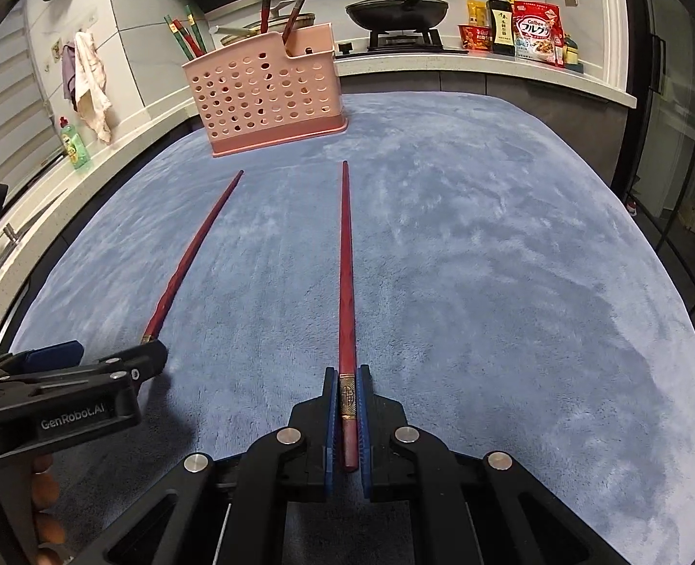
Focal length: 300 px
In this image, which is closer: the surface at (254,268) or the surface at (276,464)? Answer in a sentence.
Of the two, the surface at (254,268) and the surface at (276,464), the one nearest the camera is the surface at (276,464).
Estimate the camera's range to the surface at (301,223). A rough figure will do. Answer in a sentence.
The distance from the camera to the surface at (301,223) comes out to 206 millimetres.
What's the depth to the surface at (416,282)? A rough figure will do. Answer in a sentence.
From the lens, the surface at (416,282) is about 154 millimetres away.
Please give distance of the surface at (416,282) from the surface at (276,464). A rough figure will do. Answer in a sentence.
The vector from the surface at (416,282) to the surface at (276,464) has a length of 115 millimetres.
